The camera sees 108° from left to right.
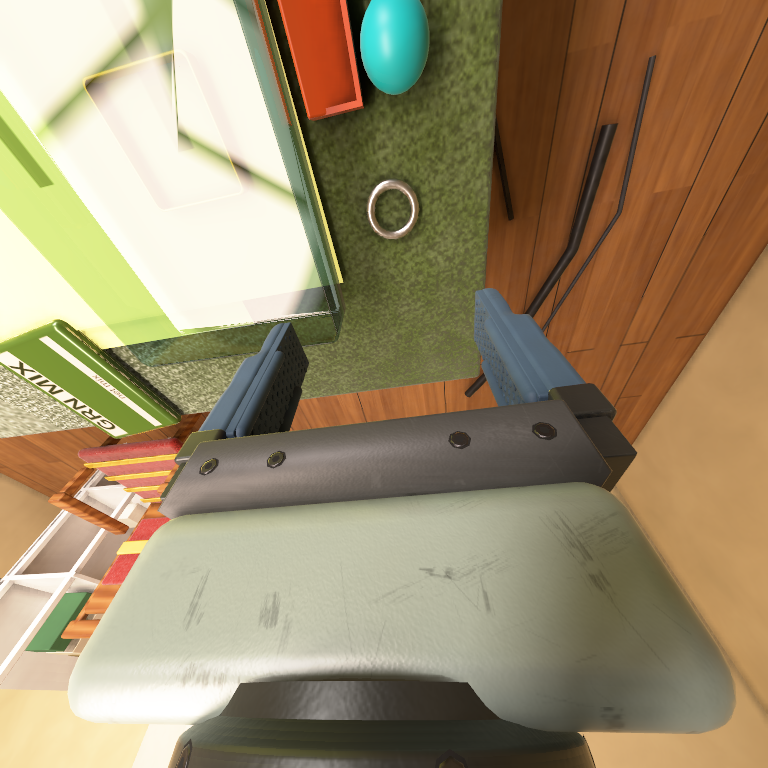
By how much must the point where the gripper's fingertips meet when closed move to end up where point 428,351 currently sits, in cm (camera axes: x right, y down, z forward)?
(8.6, -3.3, 38.5)

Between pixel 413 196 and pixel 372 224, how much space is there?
0.063 metres

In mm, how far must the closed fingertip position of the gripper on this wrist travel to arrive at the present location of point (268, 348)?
59

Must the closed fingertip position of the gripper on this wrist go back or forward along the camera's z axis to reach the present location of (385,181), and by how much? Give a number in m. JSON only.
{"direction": "forward", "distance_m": 0.202}

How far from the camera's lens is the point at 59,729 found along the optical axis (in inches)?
69.04

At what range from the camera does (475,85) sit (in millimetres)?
304

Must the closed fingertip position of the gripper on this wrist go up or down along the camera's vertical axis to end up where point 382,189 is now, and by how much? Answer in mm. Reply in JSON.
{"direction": "up", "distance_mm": 220}

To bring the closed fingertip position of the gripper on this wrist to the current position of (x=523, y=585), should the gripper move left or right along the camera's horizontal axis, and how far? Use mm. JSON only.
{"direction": "right", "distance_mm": 20}

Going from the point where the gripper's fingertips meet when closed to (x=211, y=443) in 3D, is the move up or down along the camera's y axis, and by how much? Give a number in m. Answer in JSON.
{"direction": "down", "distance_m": 0.045}

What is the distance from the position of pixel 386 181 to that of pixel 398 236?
0.214 feet

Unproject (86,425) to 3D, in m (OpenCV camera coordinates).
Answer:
(-0.736, 0.103, 0.687)

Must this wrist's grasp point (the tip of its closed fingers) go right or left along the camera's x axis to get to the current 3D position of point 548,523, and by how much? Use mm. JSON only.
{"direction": "right", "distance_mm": 27}

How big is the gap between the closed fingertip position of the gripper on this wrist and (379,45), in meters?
0.288

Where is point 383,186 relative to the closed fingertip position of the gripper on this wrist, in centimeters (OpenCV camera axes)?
(-0.1, -22.2, 20.3)

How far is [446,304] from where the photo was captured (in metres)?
0.472

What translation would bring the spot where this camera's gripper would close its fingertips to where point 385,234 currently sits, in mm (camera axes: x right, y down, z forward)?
(2, -181, 240)

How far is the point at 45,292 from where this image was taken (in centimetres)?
44.9

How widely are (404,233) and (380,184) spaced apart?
0.213ft

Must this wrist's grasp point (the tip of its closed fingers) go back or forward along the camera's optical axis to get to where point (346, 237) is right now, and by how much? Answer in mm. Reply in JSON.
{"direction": "forward", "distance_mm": 253}

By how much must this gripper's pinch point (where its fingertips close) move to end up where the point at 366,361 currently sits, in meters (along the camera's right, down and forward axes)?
(-0.035, -0.015, 0.401)
